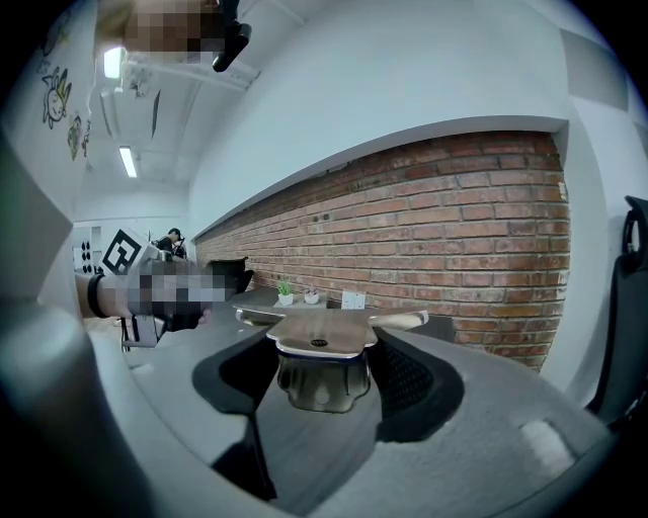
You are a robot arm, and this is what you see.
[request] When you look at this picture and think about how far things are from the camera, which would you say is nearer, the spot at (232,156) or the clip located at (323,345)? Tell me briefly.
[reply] That would be the clip located at (323,345).
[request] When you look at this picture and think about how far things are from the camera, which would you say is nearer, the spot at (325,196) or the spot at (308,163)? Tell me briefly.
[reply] That would be the spot at (308,163).
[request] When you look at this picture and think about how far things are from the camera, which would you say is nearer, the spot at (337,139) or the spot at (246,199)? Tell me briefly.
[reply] That would be the spot at (337,139).
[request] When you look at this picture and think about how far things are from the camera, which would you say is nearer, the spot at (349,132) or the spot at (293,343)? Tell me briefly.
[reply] That would be the spot at (293,343).
